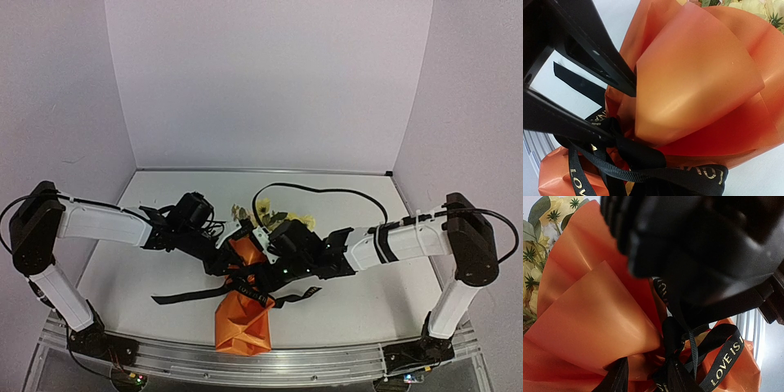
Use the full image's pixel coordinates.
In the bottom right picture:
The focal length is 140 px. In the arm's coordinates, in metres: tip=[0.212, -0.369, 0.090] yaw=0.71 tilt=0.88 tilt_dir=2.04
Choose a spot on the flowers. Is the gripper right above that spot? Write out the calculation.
Flowers: pixel (535, 245)
Where the gripper would land: (646, 360)
Offset right in the image ≈ -0.139 m
Offset up in the image ≈ 0.110 m
Image right, in the arm's axes = (cos(yaw), sin(yaw)) = (cos(0.71), sin(0.71)) = (0.758, 0.652)
Image up, in the arm's axes = (-sin(yaw), cos(yaw)) = (-0.652, 0.758)
Move = offset right · image right + offset up · image up = -0.139 · (0.758, 0.652) + 0.110 · (-0.652, 0.758) = (-0.177, -0.007) m
Goal = tip + move = (0.212, -0.369) + (-0.177, -0.007) = (0.035, -0.376) m
Length of the move = √((-0.177)² + (-0.007)²) = 0.177 m
Lined up (within 0.02 m)? 0.177 ≥ 0.02, so no
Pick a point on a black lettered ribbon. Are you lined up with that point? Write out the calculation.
Black lettered ribbon: pixel (727, 360)
Where the gripper would land: (646, 360)
Offset right in the image ≈ 0.078 m
Offset up in the image ≈ -0.008 m
Image right, in the arm's axes = (cos(yaw), sin(yaw)) = (cos(0.71), sin(0.71)) = (0.758, 0.652)
Image up, in the arm's axes = (-sin(yaw), cos(yaw)) = (-0.652, 0.758)
Move = offset right · image right + offset up · image up = 0.078 · (0.758, 0.652) + (-0.008) · (-0.652, 0.758) = (0.064, 0.045) m
Goal = tip + move = (0.212, -0.369) + (0.064, 0.045) = (0.276, -0.324) m
Length of the move = √(0.064² + 0.045²) = 0.078 m
Lined up (within 0.02 m)? 0.078 ≥ 0.02, so no
